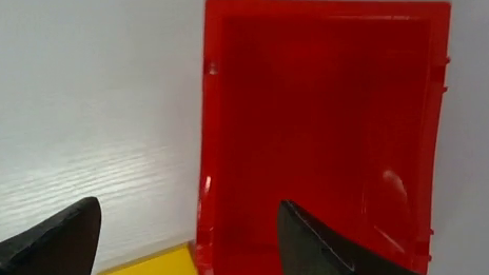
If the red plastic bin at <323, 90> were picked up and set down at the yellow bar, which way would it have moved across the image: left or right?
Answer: Left.
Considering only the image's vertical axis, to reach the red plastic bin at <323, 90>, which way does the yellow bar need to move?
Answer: Up.
